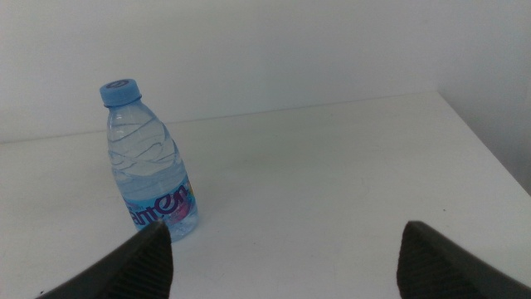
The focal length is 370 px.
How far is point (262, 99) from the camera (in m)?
0.63
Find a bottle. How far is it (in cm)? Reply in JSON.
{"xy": [150, 174], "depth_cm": 34.3}
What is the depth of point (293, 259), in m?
0.34
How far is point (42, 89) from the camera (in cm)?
64.3
